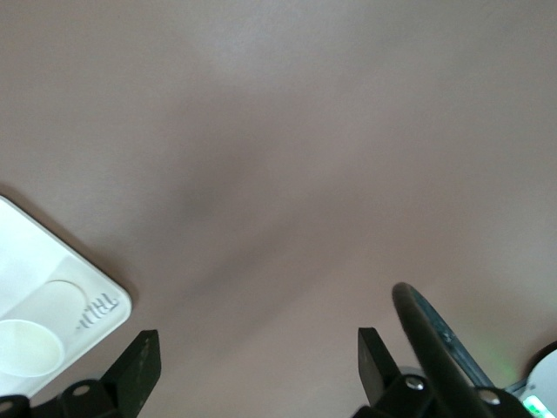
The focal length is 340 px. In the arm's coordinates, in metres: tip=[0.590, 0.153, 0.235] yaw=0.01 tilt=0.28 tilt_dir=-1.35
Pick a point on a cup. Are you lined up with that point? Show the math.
Cup: at (41, 354)
Where the gripper would land: (255, 183)
Gap right in the image: about -0.246 m
Gap up in the image: about -0.172 m
Image right, in the arm's axes = (cos(yaw), sin(yaw)) = (cos(0.01), sin(0.01)) = (1.000, 0.010)
Image up, in the arm's axes = (-sin(yaw), cos(yaw)) = (-0.010, 1.000)
Move = gap right * image right + gap up * image up = -0.246 * (1.000, 0.010) + (-0.172) * (-0.010, 1.000) = (-0.244, -0.174) m
Goal = tip + move = (0.590, 0.153) + (-0.244, -0.174) = (0.346, -0.021) m
Length of the move = sqrt((-0.244)^2 + (-0.174)^2) = 0.300 m
Lined up (within 0.02 m)? 0.300 >= 0.02, so no
